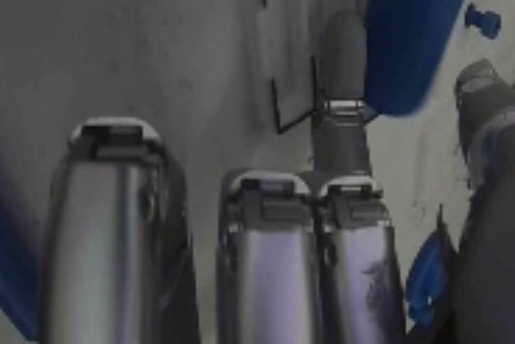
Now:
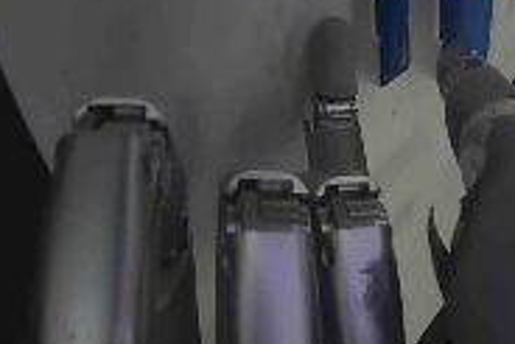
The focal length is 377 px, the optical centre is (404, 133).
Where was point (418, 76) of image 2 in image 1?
hidden
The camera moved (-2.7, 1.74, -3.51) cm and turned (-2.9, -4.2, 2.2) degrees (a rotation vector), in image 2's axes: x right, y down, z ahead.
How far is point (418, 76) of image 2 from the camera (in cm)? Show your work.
Match in image 1: hidden, so can't triangulate
Depth ≈ 21.3 cm
